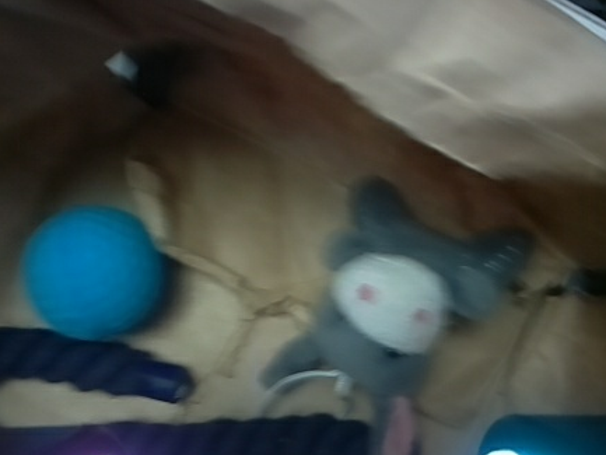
**Question:** Where in the image can you see the paper bag? Write "skip" for anything that's not in the picture.
**Answer:** x=493, y=66

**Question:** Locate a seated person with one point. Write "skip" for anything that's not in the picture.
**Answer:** skip

**Question:** Point to the gray animal, then give the depth in inches. Write "skip" for anything that's not in the picture.
**Answer:** x=402, y=304, 5 in

**Question:** Locate a teal ball and estimate the distance from the camera (inches). Write "skip" for anything that's not in the picture.
**Answer:** x=90, y=272, 5 in

